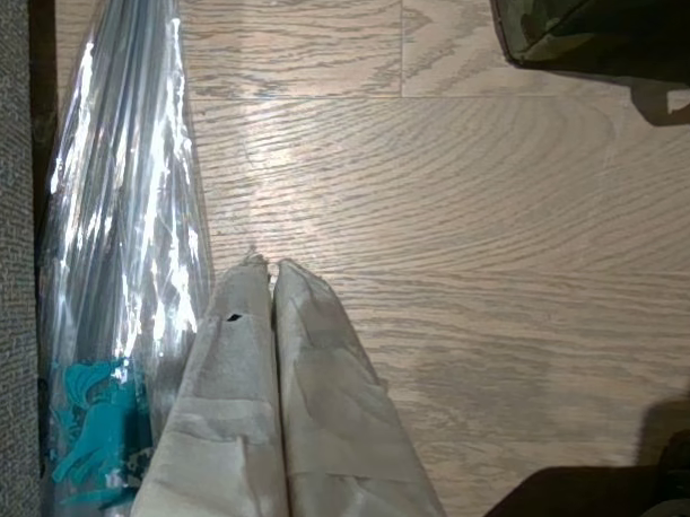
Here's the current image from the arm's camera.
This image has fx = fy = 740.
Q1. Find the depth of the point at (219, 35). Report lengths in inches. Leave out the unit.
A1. 22.2

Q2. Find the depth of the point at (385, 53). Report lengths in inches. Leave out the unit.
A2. 22.9

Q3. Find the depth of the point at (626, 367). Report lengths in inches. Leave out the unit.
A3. 23.9

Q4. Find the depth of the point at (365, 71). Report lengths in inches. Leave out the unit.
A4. 22.8

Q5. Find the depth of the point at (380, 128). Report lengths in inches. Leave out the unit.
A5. 22.9

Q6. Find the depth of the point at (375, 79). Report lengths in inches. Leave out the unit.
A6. 22.9

